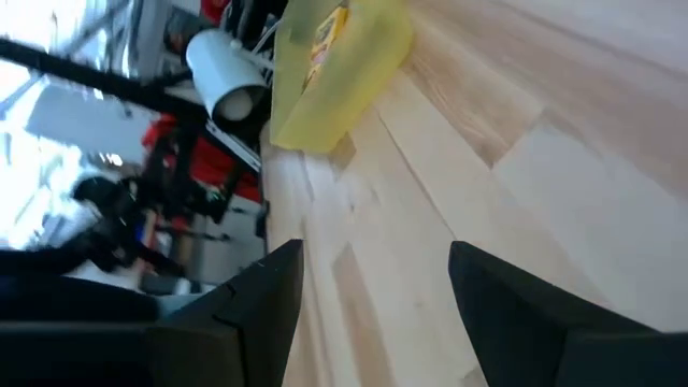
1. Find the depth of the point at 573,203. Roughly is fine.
Roughly 6 inches from the viewpoint.
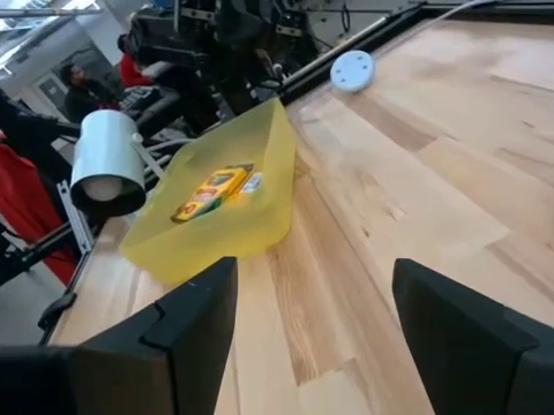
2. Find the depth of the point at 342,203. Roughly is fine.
Roughly 15 inches from the viewpoint.
